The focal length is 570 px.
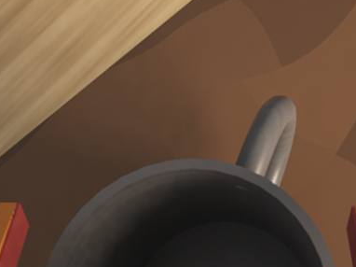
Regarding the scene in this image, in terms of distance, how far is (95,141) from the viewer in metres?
0.27

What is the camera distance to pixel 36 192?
26.2 centimetres

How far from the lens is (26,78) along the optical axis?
0.28m

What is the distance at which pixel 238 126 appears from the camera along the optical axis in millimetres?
254

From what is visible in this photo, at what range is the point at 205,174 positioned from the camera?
0.544 feet

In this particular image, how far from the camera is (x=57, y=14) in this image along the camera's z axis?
29.2cm

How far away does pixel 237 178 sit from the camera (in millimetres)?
161

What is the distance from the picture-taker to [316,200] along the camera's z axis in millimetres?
236

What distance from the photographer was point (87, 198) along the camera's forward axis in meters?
0.26
